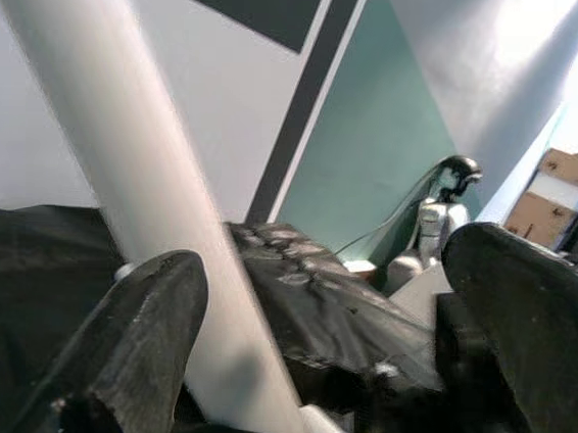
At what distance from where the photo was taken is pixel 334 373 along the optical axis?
0.20 metres

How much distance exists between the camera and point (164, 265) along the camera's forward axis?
0.285ft

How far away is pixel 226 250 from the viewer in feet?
0.47

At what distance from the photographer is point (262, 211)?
644 millimetres

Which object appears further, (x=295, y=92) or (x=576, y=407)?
(x=295, y=92)

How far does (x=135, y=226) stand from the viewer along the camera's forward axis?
0.464ft

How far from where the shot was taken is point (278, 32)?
0.54 metres

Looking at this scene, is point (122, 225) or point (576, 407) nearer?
point (576, 407)

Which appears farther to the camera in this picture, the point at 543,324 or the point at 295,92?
the point at 295,92

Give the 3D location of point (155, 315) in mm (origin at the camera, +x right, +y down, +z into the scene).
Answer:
(-23, 17, 73)

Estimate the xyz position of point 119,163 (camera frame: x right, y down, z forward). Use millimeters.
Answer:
(-57, -18, 140)

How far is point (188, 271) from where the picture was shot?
9.2 cm

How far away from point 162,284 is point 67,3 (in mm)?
95

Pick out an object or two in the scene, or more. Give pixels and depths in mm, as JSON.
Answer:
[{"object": "leg", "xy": [134, 169], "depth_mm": 141}]

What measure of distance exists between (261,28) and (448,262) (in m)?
0.50

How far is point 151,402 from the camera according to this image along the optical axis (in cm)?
7.0
